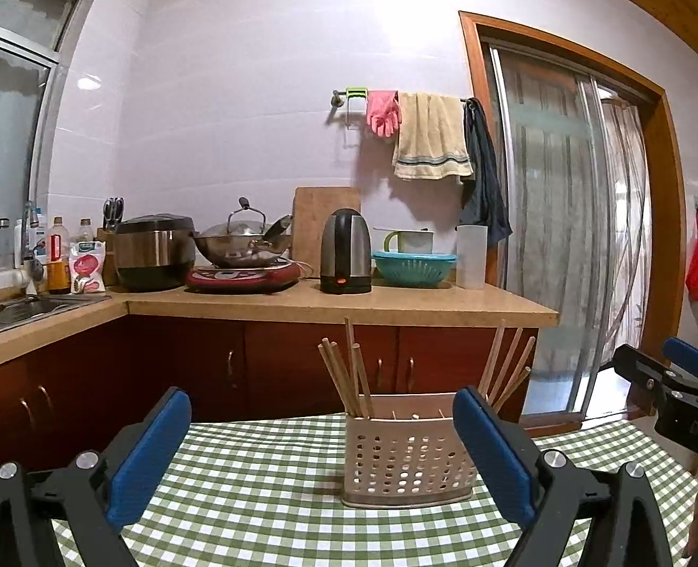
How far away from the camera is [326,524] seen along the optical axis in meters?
0.325

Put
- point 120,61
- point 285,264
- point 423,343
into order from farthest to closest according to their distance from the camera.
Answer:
point 120,61
point 285,264
point 423,343

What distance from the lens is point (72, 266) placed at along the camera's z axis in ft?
2.686

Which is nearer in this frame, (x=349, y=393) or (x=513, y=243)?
(x=349, y=393)

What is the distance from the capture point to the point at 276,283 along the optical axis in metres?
0.893

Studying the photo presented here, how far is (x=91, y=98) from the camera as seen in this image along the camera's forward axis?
988mm

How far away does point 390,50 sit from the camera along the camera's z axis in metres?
1.177

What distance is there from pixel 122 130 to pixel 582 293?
260.1 centimetres

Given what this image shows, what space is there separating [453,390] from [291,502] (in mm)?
519

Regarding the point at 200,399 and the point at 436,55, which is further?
the point at 436,55

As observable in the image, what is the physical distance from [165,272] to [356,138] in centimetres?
88.1

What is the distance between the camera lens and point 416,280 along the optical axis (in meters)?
1.041

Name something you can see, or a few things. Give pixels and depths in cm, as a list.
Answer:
- kitchen counter [339, 305]: 75.7 cm
- rice cooker [154, 251]: 87.7 cm
- wok [243, 244]: 90.8 cm
- beige perforated utensil holder [408, 463]: 34.7 cm
- kettle [346, 251]: 87.3 cm
- green checked tablecloth [302, 532]: 30.9 cm

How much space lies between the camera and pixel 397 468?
1.143ft

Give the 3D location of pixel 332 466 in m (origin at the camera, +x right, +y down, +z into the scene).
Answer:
(-0.021, 0.280, 0.449)

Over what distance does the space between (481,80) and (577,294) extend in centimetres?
119.8

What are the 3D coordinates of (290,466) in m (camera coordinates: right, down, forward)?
(-0.086, 0.281, 0.444)

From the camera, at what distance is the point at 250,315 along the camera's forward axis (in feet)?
2.418
